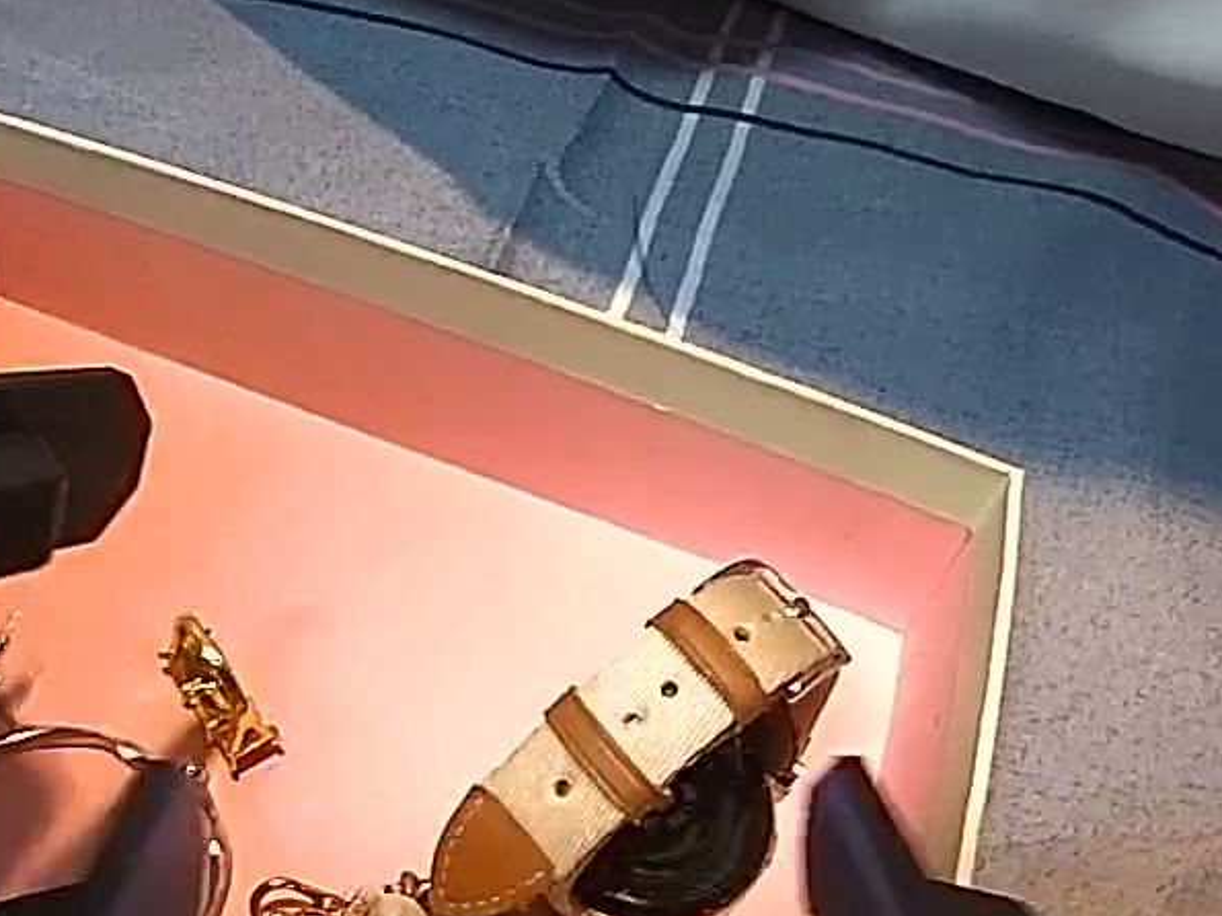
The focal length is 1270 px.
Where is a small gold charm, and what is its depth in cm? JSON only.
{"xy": [243, 736], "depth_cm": 19.5}
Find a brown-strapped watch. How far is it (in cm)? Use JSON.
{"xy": [686, 736], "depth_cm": 14.9}
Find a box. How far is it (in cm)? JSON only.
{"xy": [424, 485], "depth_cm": 23.5}
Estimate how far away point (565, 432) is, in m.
0.22
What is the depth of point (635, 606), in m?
0.22
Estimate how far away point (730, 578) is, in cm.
16.4
